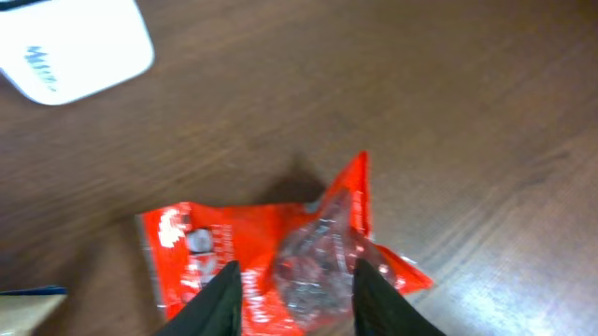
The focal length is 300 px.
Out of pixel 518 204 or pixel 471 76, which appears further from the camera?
pixel 471 76

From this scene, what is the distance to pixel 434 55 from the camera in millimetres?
333

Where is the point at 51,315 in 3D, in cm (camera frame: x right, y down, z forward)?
(-14.7, 8.7, 17.8)

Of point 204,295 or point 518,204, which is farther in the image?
point 518,204

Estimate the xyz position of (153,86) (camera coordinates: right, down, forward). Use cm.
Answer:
(-12.1, -6.8, 24.9)

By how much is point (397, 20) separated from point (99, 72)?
0.993 feet

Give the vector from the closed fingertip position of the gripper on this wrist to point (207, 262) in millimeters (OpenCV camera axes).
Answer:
(-53, 21, 82)

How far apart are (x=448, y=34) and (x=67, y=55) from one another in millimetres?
371

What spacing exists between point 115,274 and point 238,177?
0.102 meters

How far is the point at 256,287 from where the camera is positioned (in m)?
0.168

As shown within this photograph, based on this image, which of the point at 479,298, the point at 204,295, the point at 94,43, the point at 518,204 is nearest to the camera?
the point at 204,295

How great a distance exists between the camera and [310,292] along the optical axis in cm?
17.3

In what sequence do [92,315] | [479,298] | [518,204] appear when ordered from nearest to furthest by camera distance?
1. [92,315]
2. [479,298]
3. [518,204]

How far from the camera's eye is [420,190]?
262 mm

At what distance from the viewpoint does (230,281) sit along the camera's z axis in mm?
78

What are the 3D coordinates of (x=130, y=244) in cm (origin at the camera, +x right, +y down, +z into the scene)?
(-11.3, 5.0, 20.1)

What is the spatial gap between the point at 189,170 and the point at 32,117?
119 mm

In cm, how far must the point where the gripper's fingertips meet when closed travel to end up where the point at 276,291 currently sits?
8.3

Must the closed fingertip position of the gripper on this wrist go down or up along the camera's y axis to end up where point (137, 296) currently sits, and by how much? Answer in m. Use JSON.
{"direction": "down", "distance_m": 0.047}

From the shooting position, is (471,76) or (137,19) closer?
(137,19)

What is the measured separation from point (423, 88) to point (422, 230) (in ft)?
0.489

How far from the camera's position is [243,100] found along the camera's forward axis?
262mm

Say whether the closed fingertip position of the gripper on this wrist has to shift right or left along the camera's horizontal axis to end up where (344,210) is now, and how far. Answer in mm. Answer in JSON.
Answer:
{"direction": "right", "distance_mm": 28}

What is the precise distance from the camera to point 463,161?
0.933ft

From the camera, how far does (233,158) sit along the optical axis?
239mm

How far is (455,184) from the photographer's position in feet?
0.893

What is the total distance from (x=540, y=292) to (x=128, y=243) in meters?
0.321
